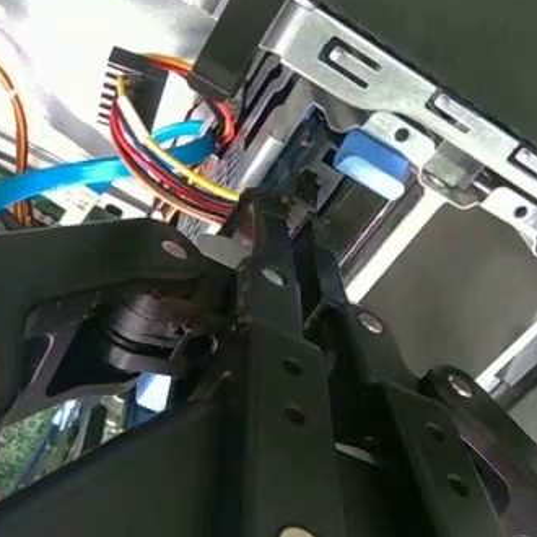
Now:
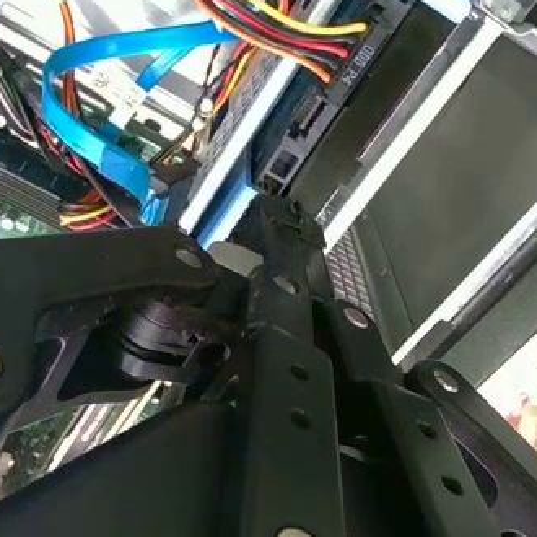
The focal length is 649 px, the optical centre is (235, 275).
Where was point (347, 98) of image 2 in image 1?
hidden
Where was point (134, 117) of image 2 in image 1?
[94, 206]
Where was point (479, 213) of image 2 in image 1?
[438, 337]
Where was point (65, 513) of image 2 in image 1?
on the gripper
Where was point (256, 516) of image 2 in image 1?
on the gripper
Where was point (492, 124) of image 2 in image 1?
[455, 234]
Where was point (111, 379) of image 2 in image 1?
on the gripper
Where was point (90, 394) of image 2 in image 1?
on the gripper
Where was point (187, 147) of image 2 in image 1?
hidden
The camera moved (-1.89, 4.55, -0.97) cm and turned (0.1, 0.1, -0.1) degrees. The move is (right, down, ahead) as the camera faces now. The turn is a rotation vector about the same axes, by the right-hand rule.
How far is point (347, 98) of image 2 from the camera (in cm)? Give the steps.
In image 1: hidden, so can't triangulate
Estimated depth ≈ 17.8 cm
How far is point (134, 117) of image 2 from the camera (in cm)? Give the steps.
In image 1: (94, 206)
Lens distortion: small
Corrected for the turn = (94, 206) rotated by (-0.1, -0.1, 0.1) degrees = (93, 207)
Disparity in y = 207 - 117 = 90 px
Pixels from centre = 207 - 275 = -68 px
Depth = (focal length · move down - pixels from centre · move ahead) / disparity = (649 · 4.55 - (-68) · (-0.97)) / 90 = (2952.95 - 65.96) / 90 = 2886.99 / 90 = 32.1 cm
